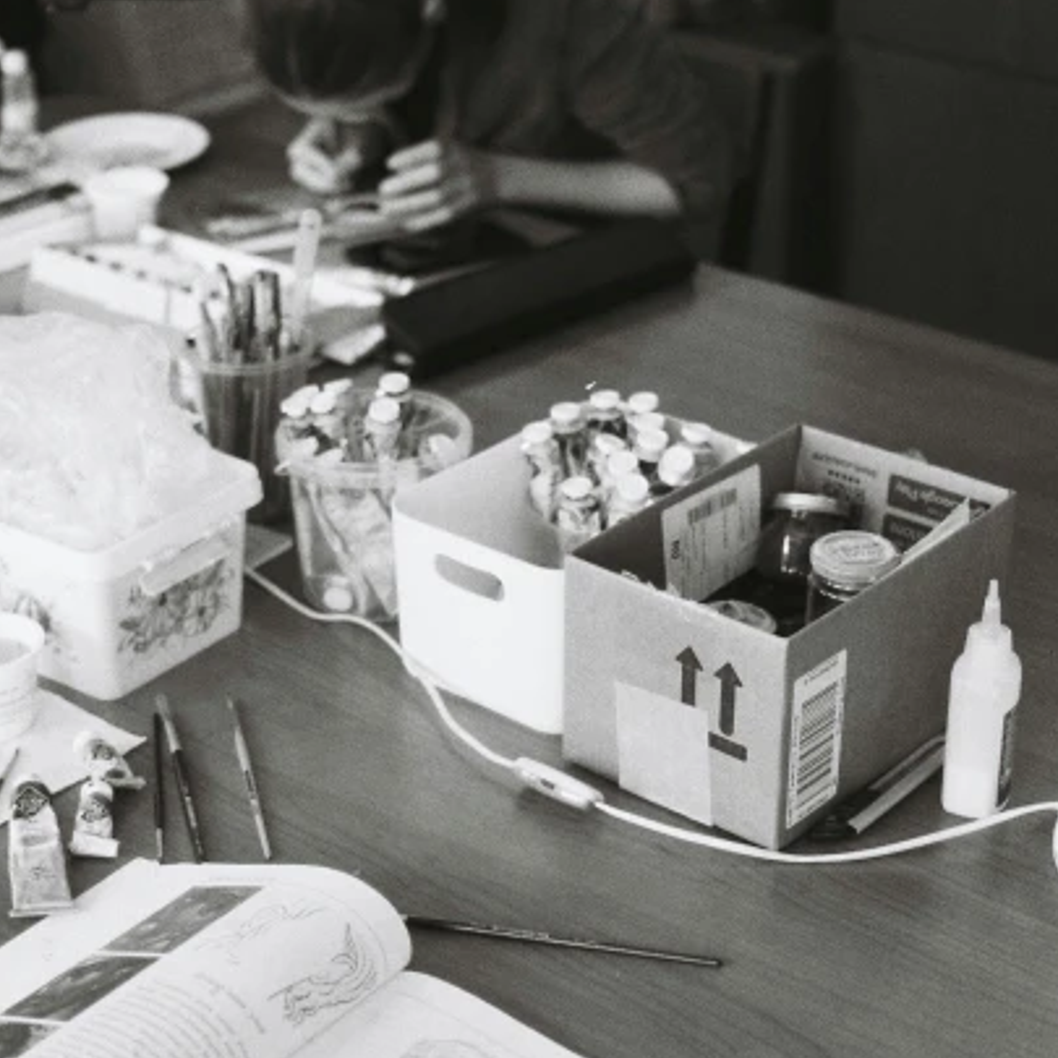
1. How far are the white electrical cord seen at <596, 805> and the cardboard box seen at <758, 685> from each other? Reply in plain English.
Roughly 15 cm in a straight line.
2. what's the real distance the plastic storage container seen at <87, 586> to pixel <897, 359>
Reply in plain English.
Looks like 70 cm.
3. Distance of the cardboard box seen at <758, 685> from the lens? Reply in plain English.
Roughly 169 cm.
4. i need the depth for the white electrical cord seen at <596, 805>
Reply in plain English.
I'd estimate 179 cm.
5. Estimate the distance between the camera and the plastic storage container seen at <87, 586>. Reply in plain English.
Looks like 187 cm.
